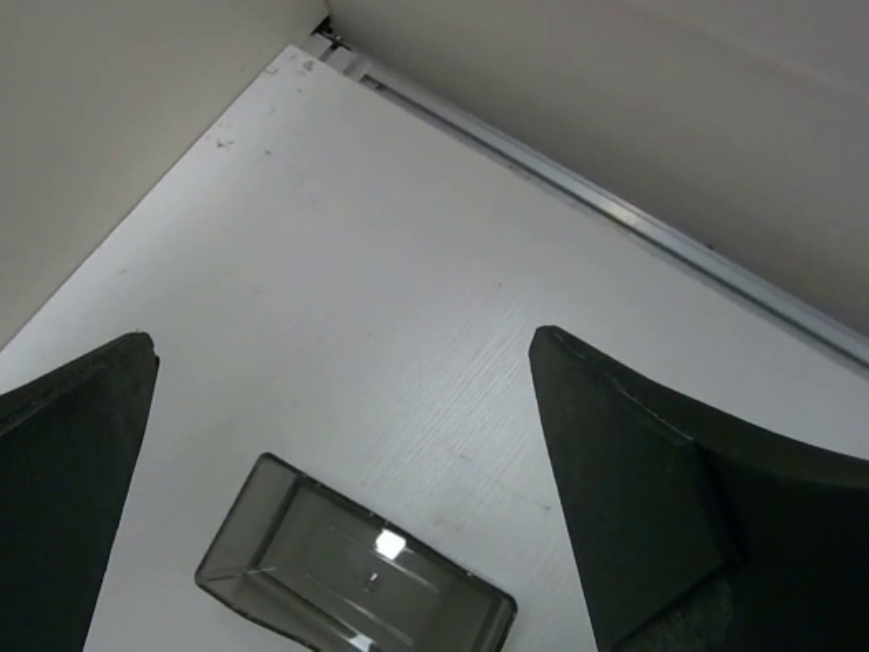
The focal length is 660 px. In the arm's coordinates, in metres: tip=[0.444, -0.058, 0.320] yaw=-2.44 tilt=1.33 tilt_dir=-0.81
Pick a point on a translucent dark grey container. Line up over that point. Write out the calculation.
Translucent dark grey container: pixel (304, 561)
Spot straight below the gripper: (463, 491)
Gap right in the image ≈ -0.092 m
Gap up in the image ≈ -0.040 m
Image right, in the arm's axes = (cos(yaw), sin(yaw)) = (cos(-2.44), sin(-2.44)) = (-0.764, -0.645)
Image up, in the arm's axes = (-sin(yaw), cos(yaw)) = (0.645, -0.764)
Move = gap right · image right + gap up · image up = -0.092 · (-0.764, -0.645) + (-0.040) · (0.645, -0.764) = (0.044, 0.090) m
New position = tip + move = (0.444, -0.058) + (0.044, 0.090) = (0.488, 0.032) m
Length of the move = √(0.044² + 0.090²) = 0.100 m
Already lined up (within 0.02 m)? 0.100 ≥ 0.02, so no
